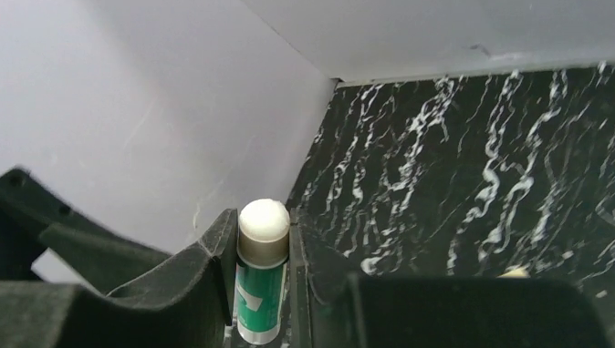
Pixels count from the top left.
Guess how far the spot at pixel [438, 250] is from the lens. No need to be exact.
Depth: 55 centimeters.
Guess how far the spot at pixel [200, 40] is from the lens. No need to be exact.
Depth: 72 centimeters.
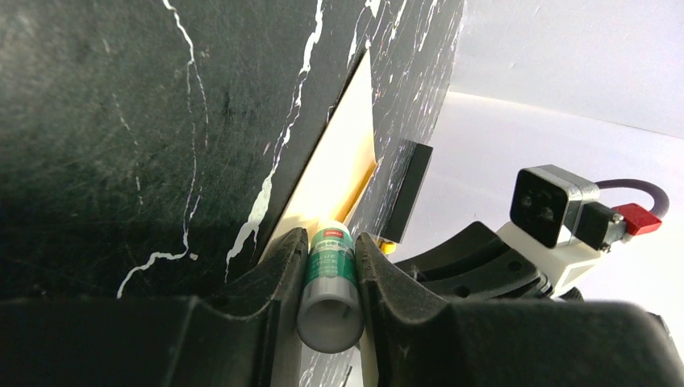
Guess how far the spot at pixel [608, 58] is from the lens. No need to be exact.
Depth: 56 centimeters.
Guess how far the spot at pixel [429, 265] is from the lens. No need to be exact.
Depth: 21 centimeters.
